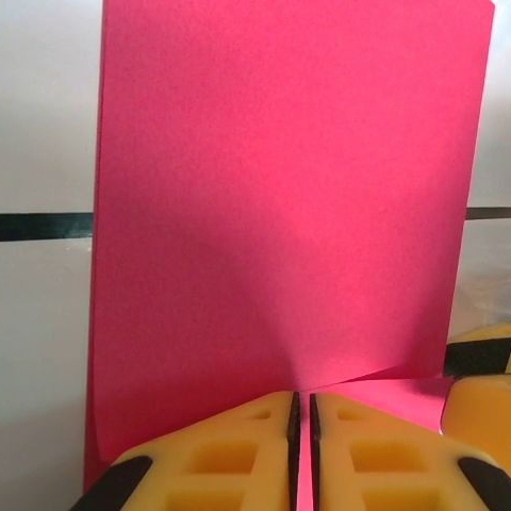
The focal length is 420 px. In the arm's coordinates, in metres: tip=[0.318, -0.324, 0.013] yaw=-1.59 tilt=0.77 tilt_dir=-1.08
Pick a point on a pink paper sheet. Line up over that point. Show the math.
Pink paper sheet: pixel (285, 154)
Where the gripper would land: (293, 404)
Error right in the image: about -0.003 m
Error up in the image: about 0.056 m
Image right, in the arm's axes = (cos(yaw), sin(yaw)) = (cos(-1.59), sin(-1.59)) = (-0.019, -1.000)
Image up, in the arm's axes = (-sin(yaw), cos(yaw)) = (1.000, -0.019)
Move = error right * image right + error up * image up = -0.003 * (-0.019, -1.000) + 0.056 * (1.000, -0.019) = (0.056, 0.002) m
Target = tip + move = (0.318, -0.324) + (0.056, 0.002) = (0.374, -0.322) m
Length of the move = sqrt(0.056^2 + 0.002^2) = 0.056 m
Lined up before the move (within 0.02 m)? 0.056 >= 0.02, so no
